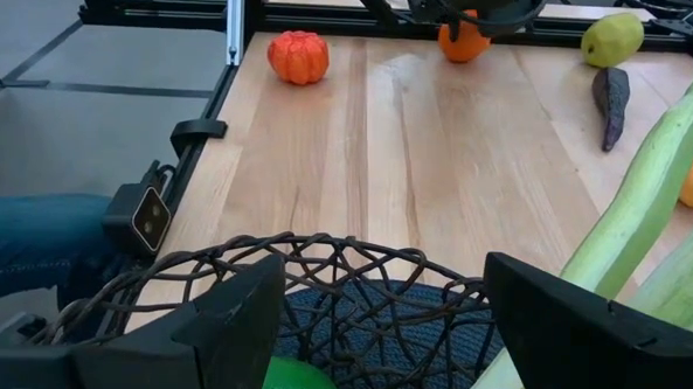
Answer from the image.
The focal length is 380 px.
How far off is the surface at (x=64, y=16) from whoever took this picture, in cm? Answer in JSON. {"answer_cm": 240.4}
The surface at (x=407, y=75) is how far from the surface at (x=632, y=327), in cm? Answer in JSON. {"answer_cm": 51.0}
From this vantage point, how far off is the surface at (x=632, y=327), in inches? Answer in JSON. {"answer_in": 2.4}
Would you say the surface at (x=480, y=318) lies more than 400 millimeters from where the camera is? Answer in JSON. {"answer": false}
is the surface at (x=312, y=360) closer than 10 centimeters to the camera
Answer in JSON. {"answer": false}
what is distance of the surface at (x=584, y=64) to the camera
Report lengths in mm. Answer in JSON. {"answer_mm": 573}
